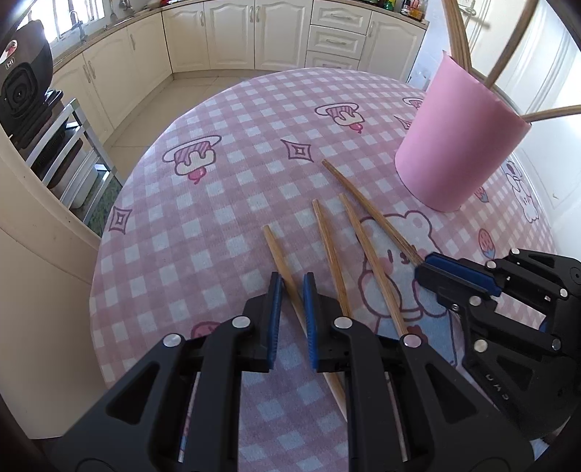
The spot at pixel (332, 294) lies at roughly 126 millimeters from the camera.
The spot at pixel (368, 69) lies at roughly 1268 millimeters from the camera.
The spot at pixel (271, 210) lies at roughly 147 millimeters from the camera.
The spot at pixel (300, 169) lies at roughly 164 millimeters from the camera.
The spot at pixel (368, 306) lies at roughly 123 millimeters from the camera.
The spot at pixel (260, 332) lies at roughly 78 millimeters from the camera.
